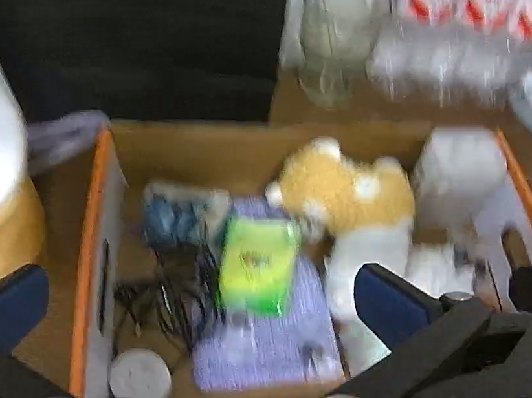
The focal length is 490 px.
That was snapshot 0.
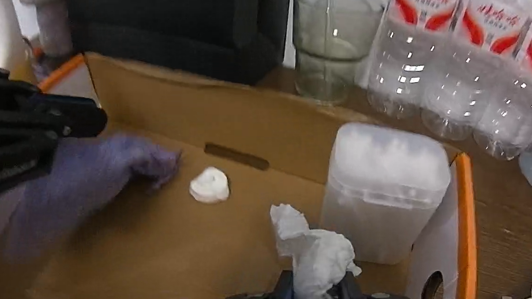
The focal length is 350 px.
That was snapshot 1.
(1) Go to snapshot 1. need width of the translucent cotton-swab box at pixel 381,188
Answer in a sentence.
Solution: Side to side, the width of the translucent cotton-swab box at pixel 381,188 is about 2.5 in.
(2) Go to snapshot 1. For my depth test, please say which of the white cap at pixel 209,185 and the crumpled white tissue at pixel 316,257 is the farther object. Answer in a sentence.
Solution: For the white cap at pixel 209,185 versus the crumpled white tissue at pixel 316,257, the deeper object is the white cap.
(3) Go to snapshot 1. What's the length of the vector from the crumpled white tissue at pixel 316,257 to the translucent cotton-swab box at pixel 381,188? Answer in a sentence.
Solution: As the crow flies, the crumpled white tissue at pixel 316,257 to the translucent cotton-swab box at pixel 381,188 is 2.9 in.
